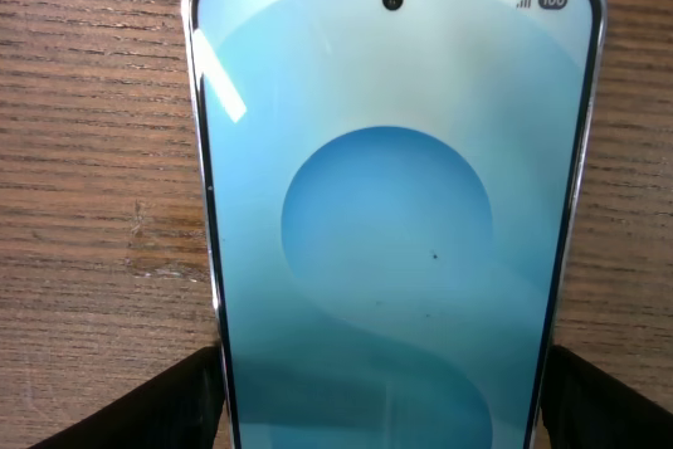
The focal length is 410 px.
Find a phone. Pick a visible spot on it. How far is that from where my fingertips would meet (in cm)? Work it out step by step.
Where the fingertips would meet: at (383, 368), depth ≈ 9.5 cm
Phone: at (393, 107), depth ≈ 7.2 cm
Ahead = object depth - fingertip depth = 7.2 - 9.5 = -2.3 cm
Right of the fingertips ≈ 0.2 cm
Down from the fingertips ≈ -5.4 cm
Straight-line distance = √(ahead² + right² + down²) = √((-2.3)² + 0.2² + (-5.4)²) = 5.9 cm
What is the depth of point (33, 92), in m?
0.08
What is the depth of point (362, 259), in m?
0.08
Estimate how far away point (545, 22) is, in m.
0.07
